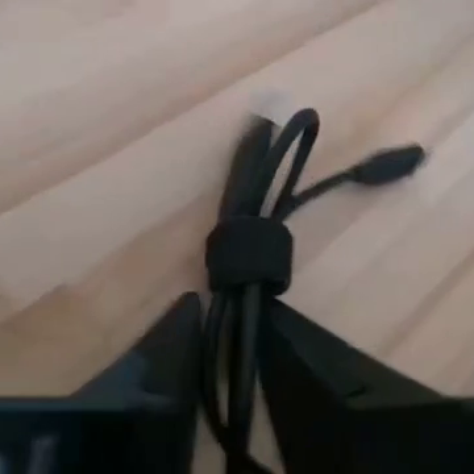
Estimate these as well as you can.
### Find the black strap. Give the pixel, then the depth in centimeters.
249,254, 8.2 centimetres

